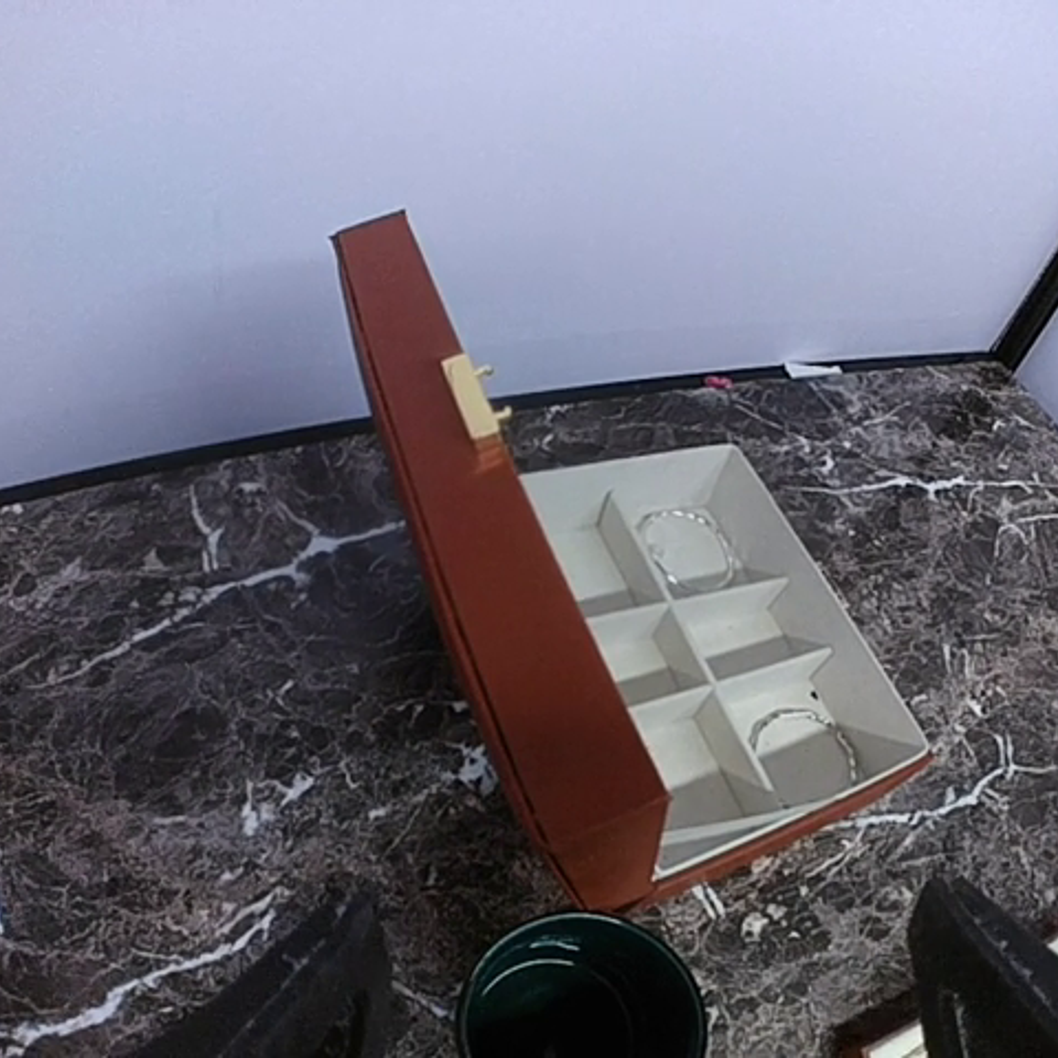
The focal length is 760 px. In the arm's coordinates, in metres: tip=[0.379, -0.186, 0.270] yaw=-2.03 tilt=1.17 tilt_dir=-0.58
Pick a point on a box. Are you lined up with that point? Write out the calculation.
Box: pixel (503, 640)
Spot straight below the gripper: (497, 1038)
Error right in the image ≈ -0.022 m
Error up in the image ≈ 0.069 m
Image right, in the arm's axes = (cos(yaw), sin(yaw)) = (cos(-2.03), sin(-2.03)) = (-0.443, -0.896)
Image up, in the arm's axes = (-sin(yaw), cos(yaw)) = (0.896, -0.443)
Move = error right × image right + error up × image up = -0.022 × (-0.443, -0.896) + 0.069 × (0.896, -0.443) = (0.072, -0.011) m
New position = tip + move = (0.379, -0.186) + (0.072, -0.011) = (0.451, -0.197) m
Distance to move = √(0.072² + (-0.011)²) = 0.073 m
Lined up (within 0.02 m)? 0.073 ≥ 0.02, so no
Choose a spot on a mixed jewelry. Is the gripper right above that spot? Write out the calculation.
Mixed jewelry: pixel (693, 545)
Spot straight below the gripper: (497, 1038)
Error right in the image ≈ 0.100 m
Error up in the image ≈ 0.298 m
Image right, in the arm's axes = (cos(yaw), sin(yaw)) = (cos(-2.03), sin(-2.03)) = (-0.443, -0.896)
Image up, in the arm's axes = (-sin(yaw), cos(yaw)) = (0.896, -0.443)
Move = error right × image right + error up × image up = 0.100 × (-0.443, -0.896) + 0.298 × (0.896, -0.443) = (0.223, -0.222) m
New position = tip + move = (0.379, -0.186) + (0.223, -0.222) = (0.602, -0.408) m
Distance to move = √(0.223² + (-0.222)²) = 0.315 m
Lined up (within 0.02 m)? 0.315 ≥ 0.02, so no
